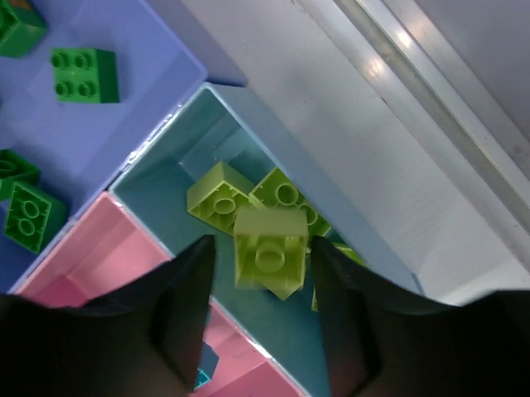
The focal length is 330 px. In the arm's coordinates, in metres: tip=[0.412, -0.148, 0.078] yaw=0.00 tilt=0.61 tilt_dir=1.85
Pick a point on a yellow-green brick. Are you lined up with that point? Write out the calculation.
Yellow-green brick: at (269, 252)
Going straight down, the gripper lands at: (267, 232)
Offset right in the picture ≈ 0.001 m
Offset up in the picture ≈ -0.010 m
Picture right, in the arm's axes = (cos(yaw), sin(yaw)) = (cos(0.00), sin(0.00)) = (1.000, 0.000)
Picture up, in the arm's axes = (-sin(yaw), cos(yaw)) = (0.000, 1.000)
Move = offset right * picture right + offset up * picture up = 0.001 * (1.000, 0.000) + (-0.010) * (0.000, 1.000) = (0.001, -0.010) m
New position = tip + move = (0.412, -0.148) + (0.001, -0.010) = (0.413, -0.158) m
Distance to move = sqrt(0.001^2 + (-0.010)^2) = 0.010 m
Lined up (within 0.02 m)? 0.010 < 0.02, so yes
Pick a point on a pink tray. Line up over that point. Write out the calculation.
Pink tray: at (92, 257)
Going straight down, the gripper lands at: (267, 232)
Offset right in the picture ≈ -0.151 m
Offset up in the picture ≈ -0.052 m
Picture right, in the arm's axes = (cos(yaw), sin(yaw)) = (cos(0.00), sin(0.00)) = (1.000, 0.000)
Picture up, in the arm's axes = (-sin(yaw), cos(yaw)) = (0.000, 1.000)
Move = offset right * picture right + offset up * picture up = -0.151 * (1.000, 0.000) + (-0.052) * (0.000, 1.000) = (-0.151, -0.052) m
New position = tip + move = (0.412, -0.148) + (-0.151, -0.052) = (0.261, -0.200) m
Distance to move = sqrt((-0.151)^2 + (-0.052)^2) = 0.160 m
Lined up before moving (within 0.02 m)? 0.160 >= 0.02, so no
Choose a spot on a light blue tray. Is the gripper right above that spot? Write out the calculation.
Light blue tray: at (241, 149)
Going straight down, the gripper lands at: (267, 232)
Offset right in the picture ≈ -0.027 m
Offset up in the picture ≈ 0.034 m
Picture right, in the arm's axes = (cos(yaw), sin(yaw)) = (cos(0.00), sin(0.00)) = (1.000, 0.000)
Picture up, in the arm's axes = (-sin(yaw), cos(yaw)) = (0.000, 1.000)
Move = offset right * picture right + offset up * picture up = -0.027 * (1.000, 0.000) + 0.034 * (0.000, 1.000) = (-0.027, 0.034) m
New position = tip + move = (0.412, -0.148) + (-0.027, 0.034) = (0.385, -0.114) m
Distance to move = sqrt((-0.027)^2 + 0.034^2) = 0.043 m
Lined up (within 0.02 m)? 0.043 >= 0.02, so no
